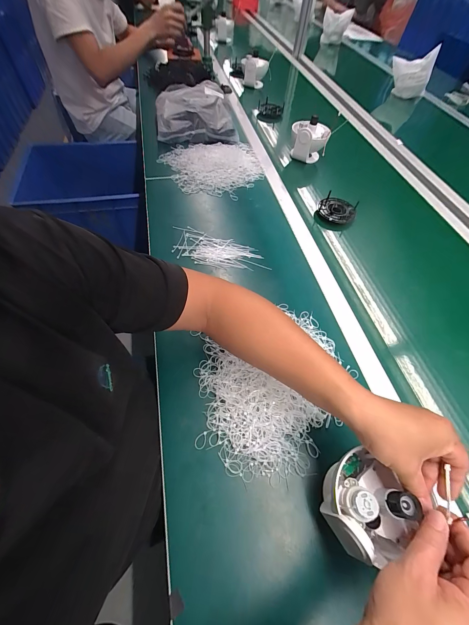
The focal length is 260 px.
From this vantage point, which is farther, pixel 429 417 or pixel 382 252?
pixel 382 252

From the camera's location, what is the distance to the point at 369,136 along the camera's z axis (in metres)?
0.95

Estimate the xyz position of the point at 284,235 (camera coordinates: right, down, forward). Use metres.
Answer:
(0.124, -0.190, 0.639)

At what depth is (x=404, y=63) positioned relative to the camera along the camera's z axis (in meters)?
1.20

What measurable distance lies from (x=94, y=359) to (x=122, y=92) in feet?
4.80

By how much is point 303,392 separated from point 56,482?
24.8 cm

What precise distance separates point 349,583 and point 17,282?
0.47 meters

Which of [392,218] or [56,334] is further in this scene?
[392,218]

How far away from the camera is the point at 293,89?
1340 millimetres

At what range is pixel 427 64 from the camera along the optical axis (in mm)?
1137

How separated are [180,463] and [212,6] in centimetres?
151.2

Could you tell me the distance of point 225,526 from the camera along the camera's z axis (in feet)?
1.10

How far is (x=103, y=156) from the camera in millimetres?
1204

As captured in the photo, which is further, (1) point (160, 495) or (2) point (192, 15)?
(2) point (192, 15)

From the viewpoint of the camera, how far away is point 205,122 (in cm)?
80.9

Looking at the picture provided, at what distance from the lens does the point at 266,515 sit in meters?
0.34

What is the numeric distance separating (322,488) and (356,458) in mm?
71

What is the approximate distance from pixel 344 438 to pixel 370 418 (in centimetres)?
15.8

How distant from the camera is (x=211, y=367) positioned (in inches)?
17.38

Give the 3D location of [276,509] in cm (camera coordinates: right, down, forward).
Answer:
(5.6, 26.1, 34.4)

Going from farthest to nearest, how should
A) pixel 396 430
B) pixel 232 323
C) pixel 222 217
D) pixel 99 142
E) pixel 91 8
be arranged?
pixel 99 142
pixel 91 8
pixel 222 217
pixel 232 323
pixel 396 430

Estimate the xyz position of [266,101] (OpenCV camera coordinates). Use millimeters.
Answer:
(128, -843, 1036)

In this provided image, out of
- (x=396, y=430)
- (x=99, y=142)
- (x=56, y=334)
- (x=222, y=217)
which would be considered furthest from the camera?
(x=99, y=142)
